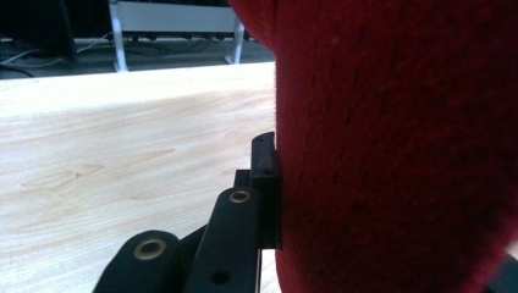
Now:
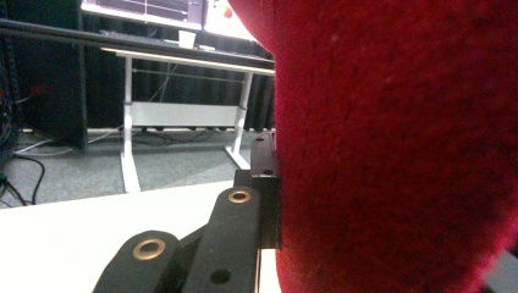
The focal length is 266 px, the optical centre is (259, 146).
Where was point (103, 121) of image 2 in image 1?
[89, 29]
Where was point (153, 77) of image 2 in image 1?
out of view
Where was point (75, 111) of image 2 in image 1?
[54, 12]
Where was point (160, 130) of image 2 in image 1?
[153, 39]
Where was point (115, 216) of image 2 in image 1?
[124, 91]
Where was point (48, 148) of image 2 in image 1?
[34, 59]
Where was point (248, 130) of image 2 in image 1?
[248, 39]
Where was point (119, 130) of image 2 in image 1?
[108, 39]
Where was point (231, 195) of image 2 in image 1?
on the gripper
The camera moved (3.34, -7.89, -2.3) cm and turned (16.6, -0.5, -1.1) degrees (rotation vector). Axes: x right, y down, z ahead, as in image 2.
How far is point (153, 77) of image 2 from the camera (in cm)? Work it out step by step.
Match in image 1: out of view, so can't triangulate
Depth by eye ~ 174.1 cm
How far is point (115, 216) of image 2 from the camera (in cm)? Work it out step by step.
Match in image 1: (124, 91)
Lens distortion: small
Without the rotation = (124, 91) rotated by (-16.6, 0.5, 1.1) degrees = (130, 166)
Disparity in y = 166 - 216 = -50 px
Pixels from centre = 166 - 146 = 20 px
Depth = (focal length * move down - pixels from centre * move ahead) / disparity = (266 * (-7.89) - 20 * (-2.3)) / (-50) = (-2098.74 - (-46)) / (-50) = -2052.74 / (-50) = 41.1 cm
